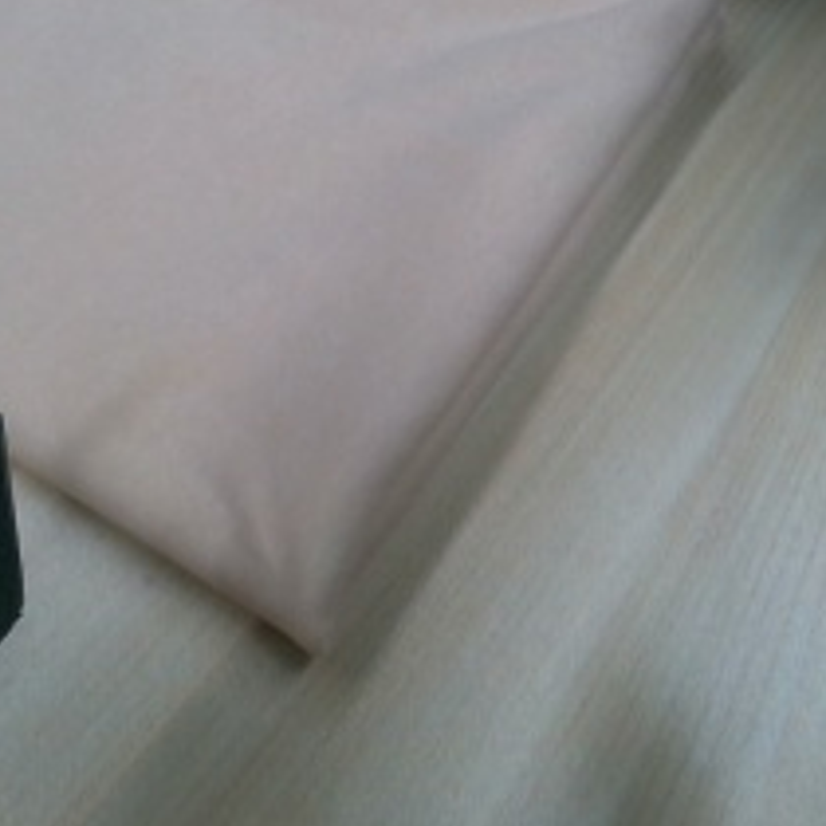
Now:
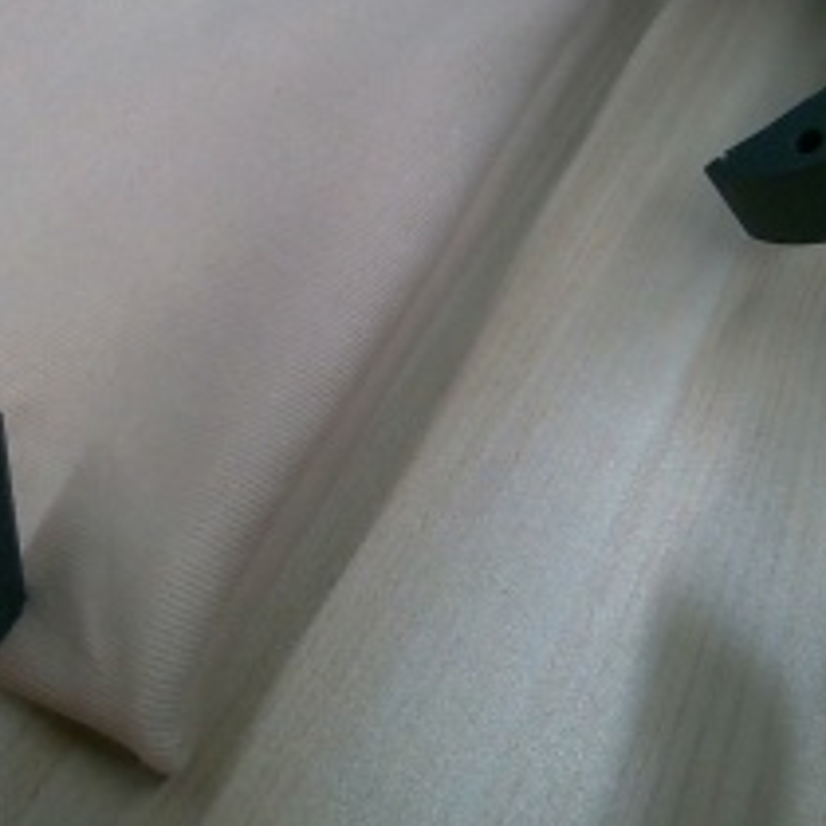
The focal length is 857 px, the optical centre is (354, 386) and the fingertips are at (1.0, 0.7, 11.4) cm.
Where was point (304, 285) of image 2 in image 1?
[434, 291]
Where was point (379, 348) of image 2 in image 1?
[492, 343]
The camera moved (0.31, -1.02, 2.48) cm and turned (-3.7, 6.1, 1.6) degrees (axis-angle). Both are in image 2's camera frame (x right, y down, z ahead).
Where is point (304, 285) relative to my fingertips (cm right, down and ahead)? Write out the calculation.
Same point in image 1: (434, 291)
Lens distortion: small
Without the rotation = (434, 291) rotated by (3.7, -6.1, -1.6) degrees = (339, 234)
Parallax in y = 234 - 285 = -51 px
Pixels from centre = 234 - 386 = -152 px
Depth = (focal length * move down - pixels from centre * move ahead) / parallax = (857 * (-1.02) - (-152) * 2.48) / (-51) = (-874.14 - (-376.96)) / (-51) = -497.18 / (-51) = 9.7 cm
Right of the camera = (x - centre x) * depth / focal length = (304 - 354) * 9.7 / 857 = -0.6 cm
Down from the camera = (y - centre y) * depth / focal length = (285 - 386) * 9.7 / 857 = -1.1 cm
Offset = (right, down, depth) - fingertips = (-0.6, -1.1, 9.7) - (1.0, 0.7, 11.4) = (-1.6, -1.8, -1.7) cm
Between the fingers? no
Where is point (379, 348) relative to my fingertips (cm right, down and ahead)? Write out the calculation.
Same point in image 1: (492, 343)
Lens distortion: small
Without the rotation = (492, 343) rotated by (3.7, -6.1, -1.6) degrees = (398, 285)
Parallax in y = 285 - 348 = -63 px
Pixels from centre = 285 - 386 = -101 px
Depth = (focal length * move down - pixels from centre * move ahead) / parallax = (857 * (-1.02) - (-101) * 2.48) / (-63) = (-874.14 - (-250.48)) / (-63) = -623.66 / (-63) = 9.9 cm
Right of the camera = (x - centre x) * depth / focal length = (379 - 354) * 9.9 / 857 = 0.3 cm
Down from the camera = (y - centre y) * depth / focal length = (348 - 386) * 9.9 / 857 = -0.4 cm
Offset = (right, down, depth) - fingertips = (0.3, -0.4, 9.9) - (1.0, 0.7, 11.4) = (-0.7, -1.1, -1.5) cm
Between the fingers? maybe
